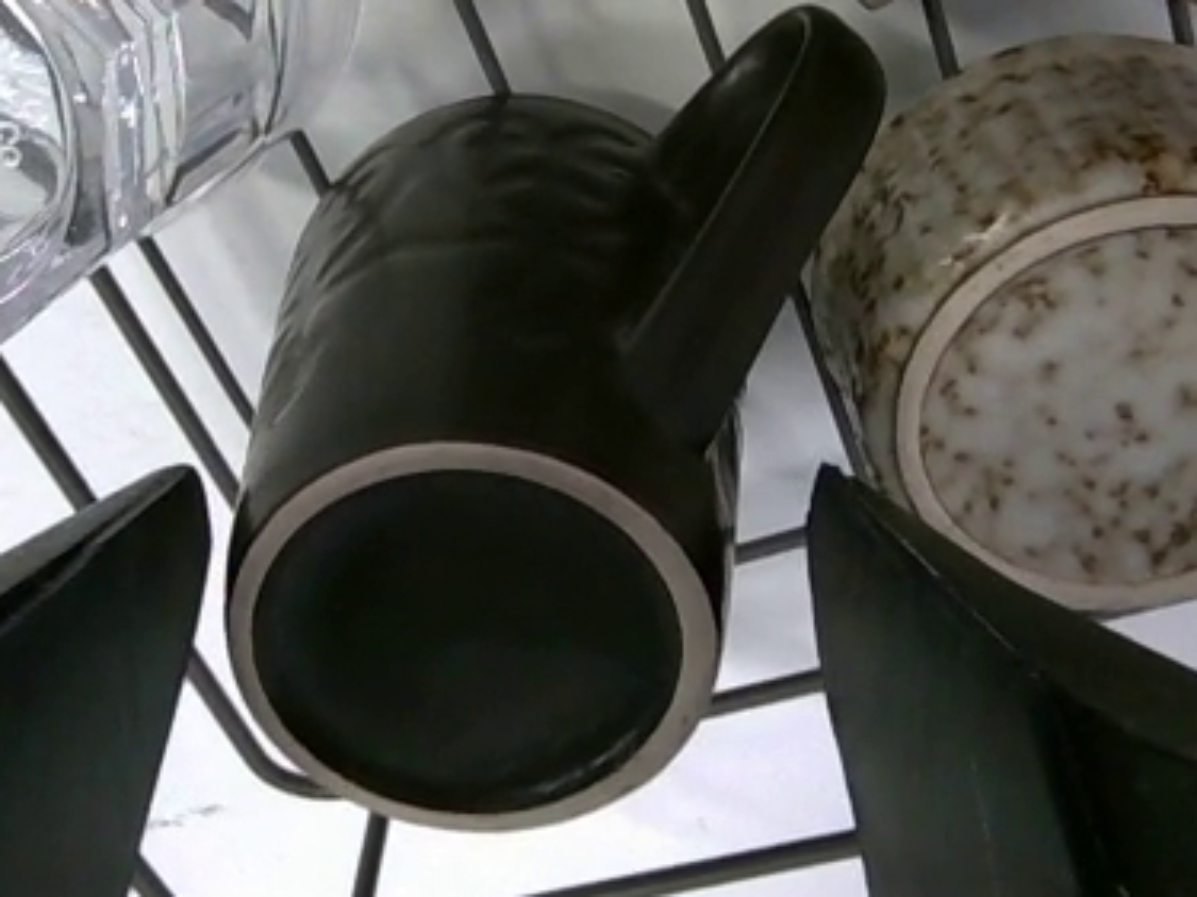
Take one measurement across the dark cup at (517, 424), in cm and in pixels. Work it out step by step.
Physical span ≈ 9.3 cm
Edge pixels: (402, 814), (608, 116)
Span in the image = sqrt((608 - 402)^2 + (814 - 116)^2) = 728 px
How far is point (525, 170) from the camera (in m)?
0.155
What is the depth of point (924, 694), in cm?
10.2
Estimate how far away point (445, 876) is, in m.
0.295
